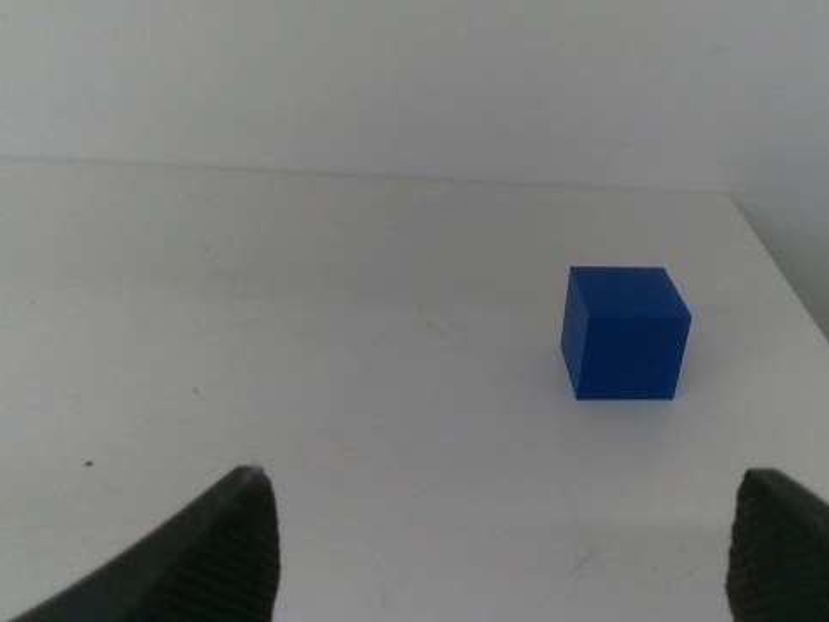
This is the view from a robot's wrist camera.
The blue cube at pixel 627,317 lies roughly 27 centimetres from the fingertips.
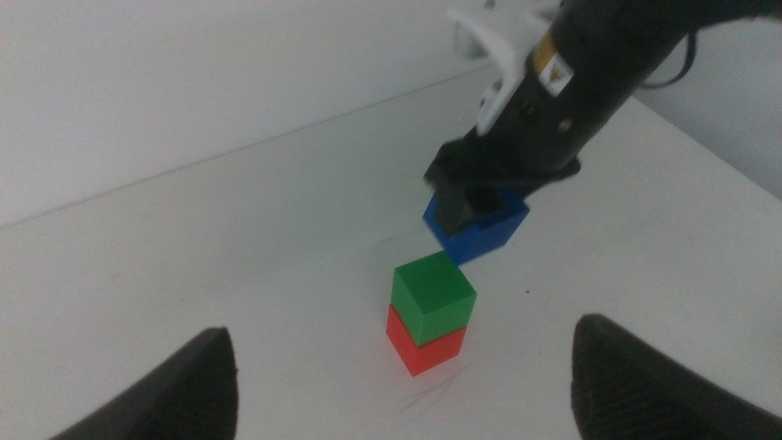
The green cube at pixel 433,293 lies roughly 32 centimetres from the fingertips.
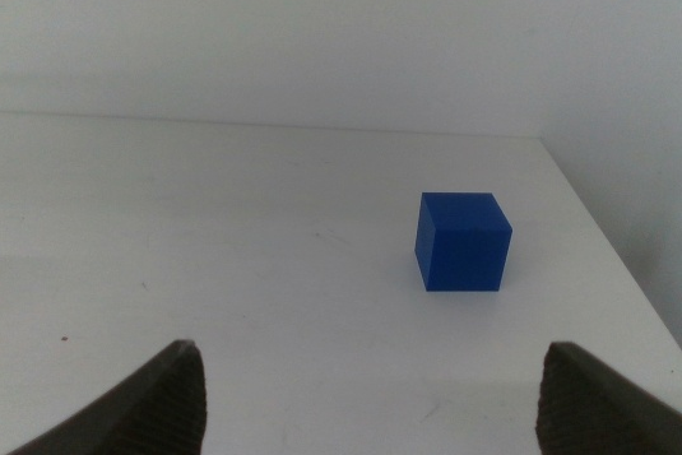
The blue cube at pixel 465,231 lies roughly 27 centimetres from the fingertips.
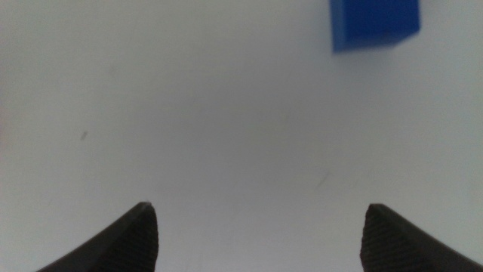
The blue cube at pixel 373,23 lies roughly 17 centimetres from the fingertips.
